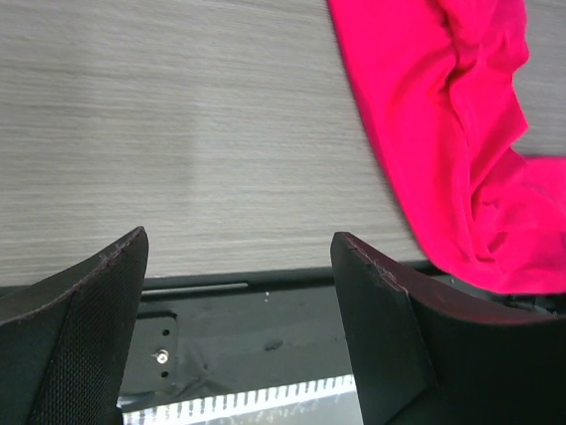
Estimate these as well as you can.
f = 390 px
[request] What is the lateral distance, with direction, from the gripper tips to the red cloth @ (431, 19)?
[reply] Right by 17.0cm
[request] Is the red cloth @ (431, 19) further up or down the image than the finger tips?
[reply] Up
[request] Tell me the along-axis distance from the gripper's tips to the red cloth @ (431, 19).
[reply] 26.3cm
